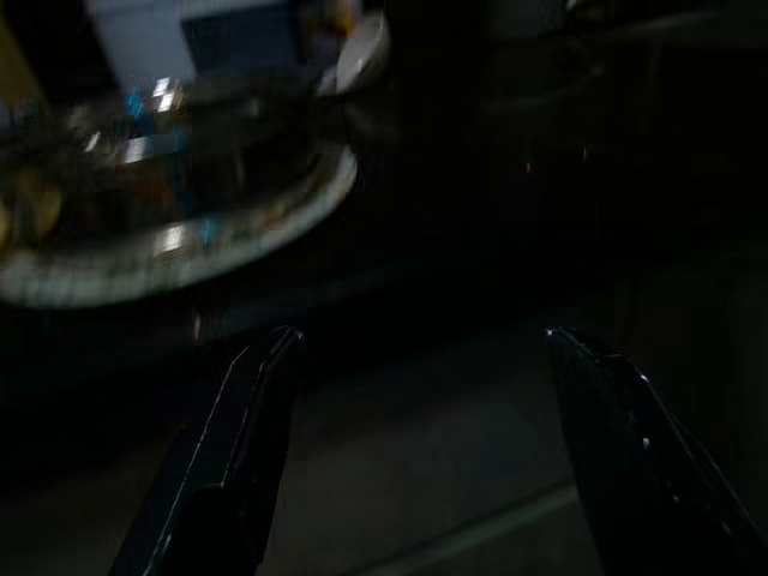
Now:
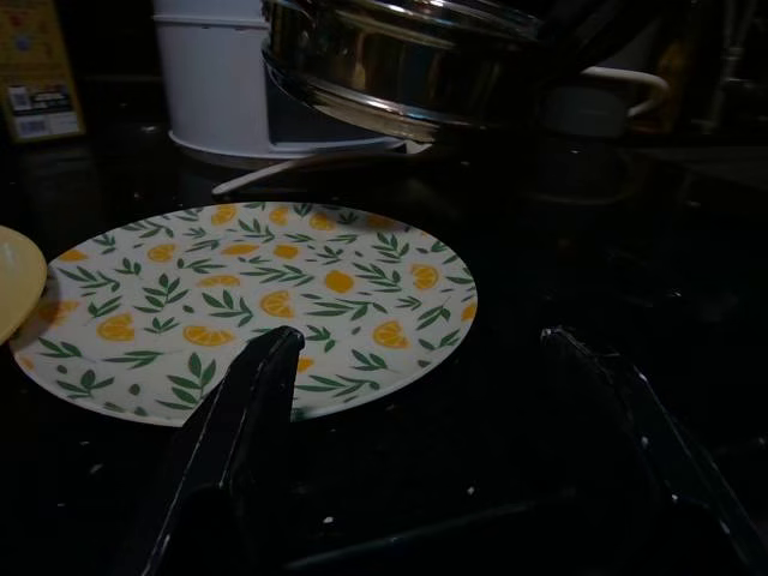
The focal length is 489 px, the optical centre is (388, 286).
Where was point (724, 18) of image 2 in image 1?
out of view
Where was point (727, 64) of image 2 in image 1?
out of view
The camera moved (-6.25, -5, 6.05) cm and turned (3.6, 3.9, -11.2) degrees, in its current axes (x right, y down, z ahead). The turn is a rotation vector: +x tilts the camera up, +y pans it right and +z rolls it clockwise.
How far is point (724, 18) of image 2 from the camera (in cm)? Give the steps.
Same point in image 1: out of view, so can't triangulate
Depth by eye ≈ 73.2 cm
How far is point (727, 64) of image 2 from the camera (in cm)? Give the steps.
Same point in image 1: out of view, so can't triangulate
Depth by eye ≈ 76.3 cm
